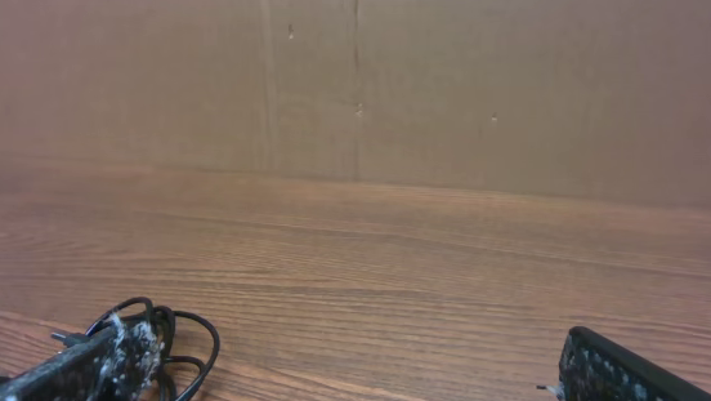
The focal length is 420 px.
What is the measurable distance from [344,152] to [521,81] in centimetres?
27.1

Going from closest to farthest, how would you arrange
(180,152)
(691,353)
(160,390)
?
(160,390) → (691,353) → (180,152)

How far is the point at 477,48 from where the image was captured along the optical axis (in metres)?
0.539

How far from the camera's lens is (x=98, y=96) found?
2.408 ft

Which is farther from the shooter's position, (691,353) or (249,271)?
(249,271)

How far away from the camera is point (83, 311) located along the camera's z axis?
1.306 ft

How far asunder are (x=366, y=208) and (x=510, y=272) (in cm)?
21.4

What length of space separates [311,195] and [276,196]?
5.1 centimetres

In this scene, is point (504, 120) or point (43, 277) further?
point (504, 120)

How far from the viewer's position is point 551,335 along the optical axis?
349 mm

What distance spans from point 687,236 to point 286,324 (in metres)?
0.467

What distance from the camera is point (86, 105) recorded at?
0.749 m

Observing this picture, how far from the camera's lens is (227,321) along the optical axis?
1.246 feet

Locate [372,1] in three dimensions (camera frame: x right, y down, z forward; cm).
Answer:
(2.3, -26.4, 55.0)

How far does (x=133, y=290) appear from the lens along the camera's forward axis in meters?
0.427

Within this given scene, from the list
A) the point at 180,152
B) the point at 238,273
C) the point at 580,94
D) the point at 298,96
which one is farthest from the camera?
the point at 180,152

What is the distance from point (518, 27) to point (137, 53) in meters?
0.585

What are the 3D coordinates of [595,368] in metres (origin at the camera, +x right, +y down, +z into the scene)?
(0.047, 0.033, 0.081)

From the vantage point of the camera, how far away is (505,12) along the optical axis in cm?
51.3

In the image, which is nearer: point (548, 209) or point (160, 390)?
point (160, 390)

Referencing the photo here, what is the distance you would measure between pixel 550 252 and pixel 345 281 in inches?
9.12

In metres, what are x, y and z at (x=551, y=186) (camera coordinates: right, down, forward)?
(0.278, -0.020, 0.586)

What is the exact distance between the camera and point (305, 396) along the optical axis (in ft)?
1.003
